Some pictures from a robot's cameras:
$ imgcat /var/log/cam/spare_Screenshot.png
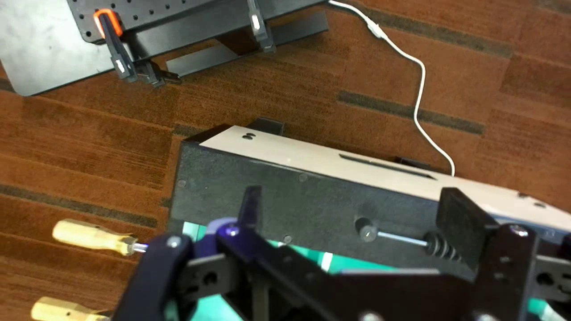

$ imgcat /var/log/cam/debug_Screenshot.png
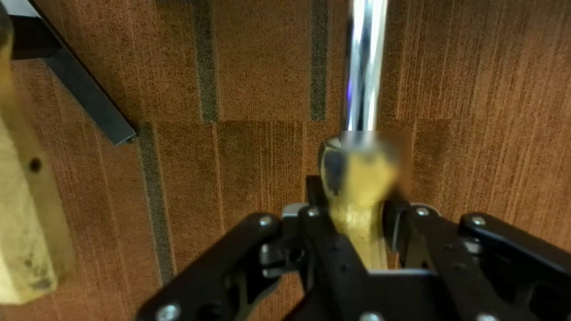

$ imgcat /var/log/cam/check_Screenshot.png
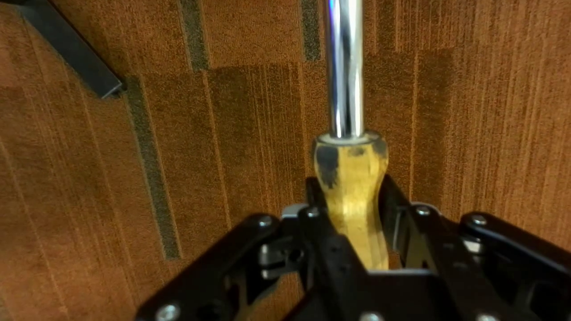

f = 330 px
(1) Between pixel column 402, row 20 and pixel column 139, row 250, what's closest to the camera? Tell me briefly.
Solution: Pixel column 402, row 20.
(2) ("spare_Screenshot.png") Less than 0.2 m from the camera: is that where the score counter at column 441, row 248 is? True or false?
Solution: false
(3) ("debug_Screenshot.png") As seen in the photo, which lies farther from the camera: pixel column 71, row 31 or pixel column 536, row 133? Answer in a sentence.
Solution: Pixel column 536, row 133 lies farther out.
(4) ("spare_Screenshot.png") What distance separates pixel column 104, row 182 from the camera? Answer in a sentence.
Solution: The camera is 1.39 m from pixel column 104, row 182.
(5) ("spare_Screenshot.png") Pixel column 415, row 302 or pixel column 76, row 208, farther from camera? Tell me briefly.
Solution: pixel column 76, row 208
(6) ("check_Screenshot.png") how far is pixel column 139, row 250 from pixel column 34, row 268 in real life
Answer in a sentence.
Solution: I'd say 0.35 m.
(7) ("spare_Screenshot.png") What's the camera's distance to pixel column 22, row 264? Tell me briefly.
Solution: Maybe 1.48 m.
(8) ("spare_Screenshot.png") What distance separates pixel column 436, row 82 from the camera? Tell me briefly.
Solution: Roughly 1.31 m from the viewpoint.
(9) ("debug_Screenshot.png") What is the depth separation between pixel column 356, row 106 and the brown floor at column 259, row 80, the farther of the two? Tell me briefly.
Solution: 0.82 m more distance.
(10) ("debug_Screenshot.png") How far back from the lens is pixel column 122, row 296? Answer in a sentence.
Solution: I'd estimate 1.19 m.
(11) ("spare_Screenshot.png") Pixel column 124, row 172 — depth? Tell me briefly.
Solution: 1.38 m.
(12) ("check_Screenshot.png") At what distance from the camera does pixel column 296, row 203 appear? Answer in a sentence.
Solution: It's 1.10 m away.
